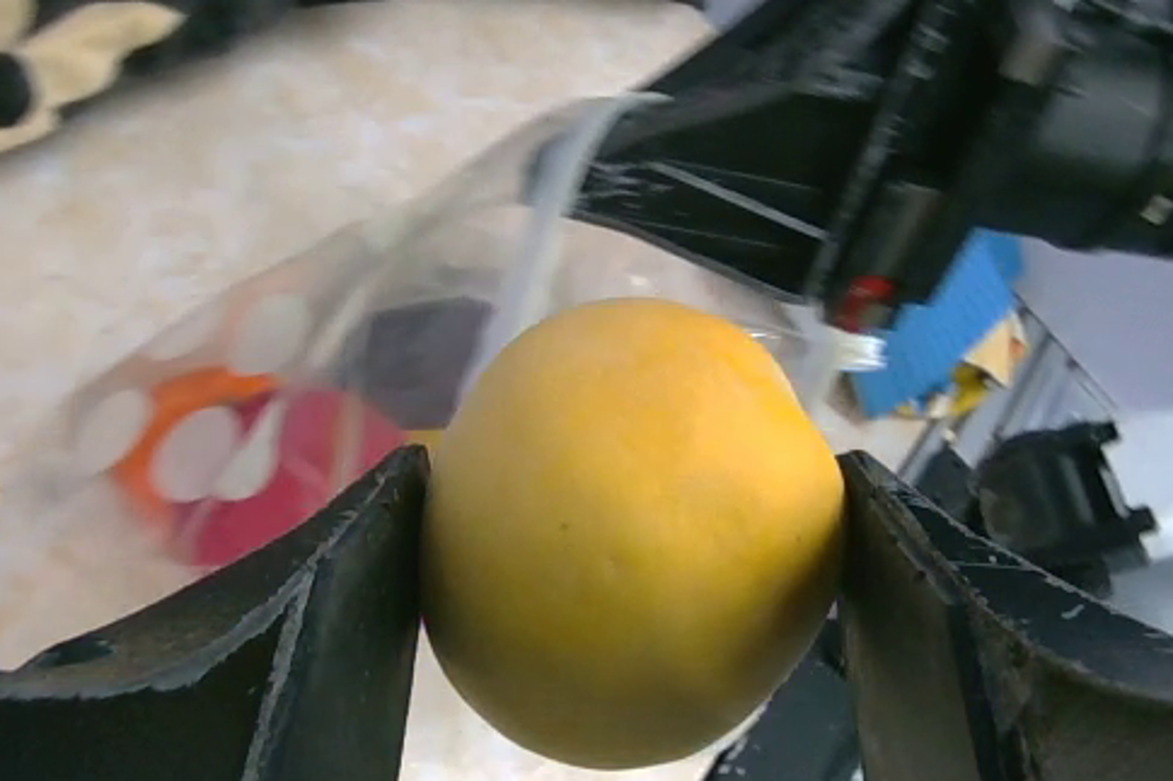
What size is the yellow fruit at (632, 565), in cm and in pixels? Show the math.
Real size ≈ 6.1 cm
Opposite edges: (632, 301), (632, 767)
Size in pixels = 767 - 301 = 466 px
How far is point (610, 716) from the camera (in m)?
0.11
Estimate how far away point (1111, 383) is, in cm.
79.2
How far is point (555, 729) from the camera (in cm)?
11.8
